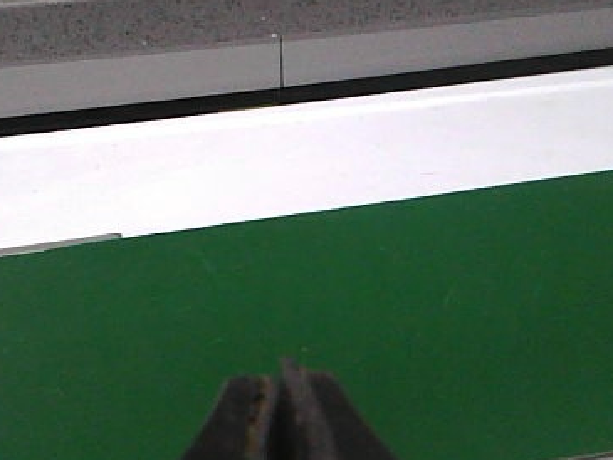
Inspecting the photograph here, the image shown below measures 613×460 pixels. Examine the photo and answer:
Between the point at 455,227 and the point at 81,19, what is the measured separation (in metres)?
0.27

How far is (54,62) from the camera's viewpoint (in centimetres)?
53.5

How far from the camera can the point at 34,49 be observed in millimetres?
523

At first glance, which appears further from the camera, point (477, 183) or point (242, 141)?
point (242, 141)

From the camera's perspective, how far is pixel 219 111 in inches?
22.91

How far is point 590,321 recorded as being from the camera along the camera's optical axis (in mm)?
353

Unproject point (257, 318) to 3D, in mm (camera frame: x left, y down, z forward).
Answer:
(21, 38, 357)

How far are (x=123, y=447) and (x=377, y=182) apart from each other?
0.27m

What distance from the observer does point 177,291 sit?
0.37 meters

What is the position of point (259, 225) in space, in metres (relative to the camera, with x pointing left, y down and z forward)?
(0.023, -0.002, 0.398)

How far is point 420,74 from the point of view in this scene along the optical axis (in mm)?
597

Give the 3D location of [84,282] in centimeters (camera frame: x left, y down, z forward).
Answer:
(10.2, 2.4, 37.3)

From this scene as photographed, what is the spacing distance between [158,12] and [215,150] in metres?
0.10

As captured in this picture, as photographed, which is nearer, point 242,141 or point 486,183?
point 486,183

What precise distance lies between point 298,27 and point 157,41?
3.65 inches

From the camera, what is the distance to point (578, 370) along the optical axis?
335 mm

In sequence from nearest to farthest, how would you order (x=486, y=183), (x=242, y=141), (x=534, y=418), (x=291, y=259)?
1. (x=534, y=418)
2. (x=291, y=259)
3. (x=486, y=183)
4. (x=242, y=141)

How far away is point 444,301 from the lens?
0.36 m

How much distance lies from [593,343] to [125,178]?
0.31m

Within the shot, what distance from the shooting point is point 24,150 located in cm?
55.0

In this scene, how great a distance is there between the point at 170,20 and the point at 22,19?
0.09 metres

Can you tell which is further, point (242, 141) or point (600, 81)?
point (600, 81)

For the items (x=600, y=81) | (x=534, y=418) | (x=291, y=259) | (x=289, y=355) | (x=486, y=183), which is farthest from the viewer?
(x=600, y=81)
